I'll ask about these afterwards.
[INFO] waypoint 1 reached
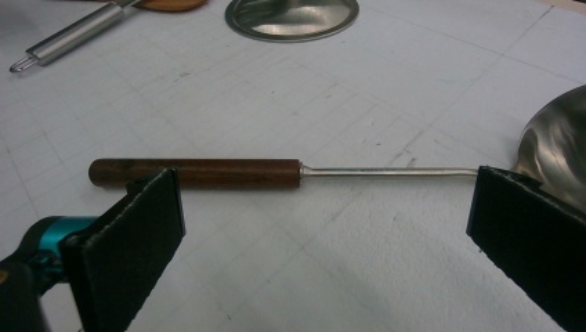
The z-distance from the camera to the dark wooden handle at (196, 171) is 17.3 centimetres.
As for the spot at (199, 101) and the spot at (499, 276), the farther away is the spot at (199, 101).
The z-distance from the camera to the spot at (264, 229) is 16.4 centimetres.
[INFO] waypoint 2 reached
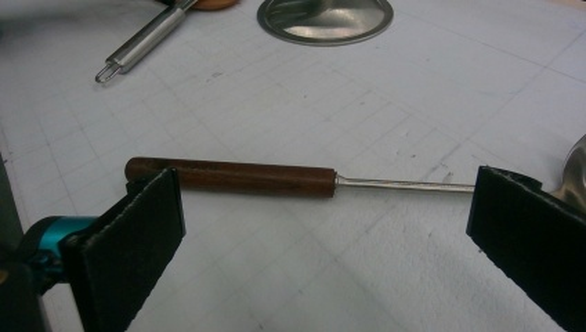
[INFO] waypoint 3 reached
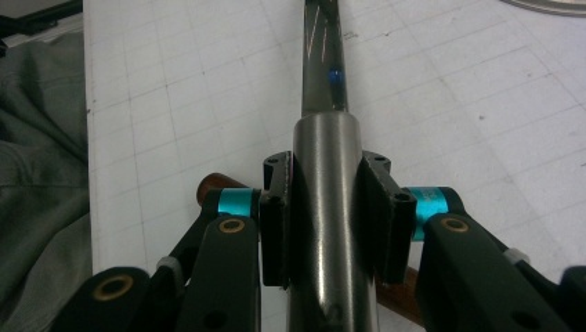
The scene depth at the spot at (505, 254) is 6.3 centimetres.
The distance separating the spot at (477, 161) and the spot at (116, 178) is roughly 18.0 centimetres.
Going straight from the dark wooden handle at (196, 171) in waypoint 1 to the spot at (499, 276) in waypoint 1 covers 16.5 centimetres.
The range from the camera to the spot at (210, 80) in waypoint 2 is 25.6 centimetres.
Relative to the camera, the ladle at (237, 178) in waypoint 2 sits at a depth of 17.3 centimetres.
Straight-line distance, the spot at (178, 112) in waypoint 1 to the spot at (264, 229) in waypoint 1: 12.2 centimetres.
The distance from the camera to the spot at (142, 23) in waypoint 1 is 33.0 centimetres.
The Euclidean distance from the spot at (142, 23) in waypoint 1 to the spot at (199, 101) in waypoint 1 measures 17.0 centimetres.
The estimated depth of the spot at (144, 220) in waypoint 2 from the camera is 6.9 centimetres.
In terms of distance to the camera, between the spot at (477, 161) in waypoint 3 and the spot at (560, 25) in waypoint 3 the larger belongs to the spot at (560, 25) in waypoint 3.
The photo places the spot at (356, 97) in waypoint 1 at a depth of 23.2 centimetres.
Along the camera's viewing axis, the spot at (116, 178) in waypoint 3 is 16.0 centimetres out.
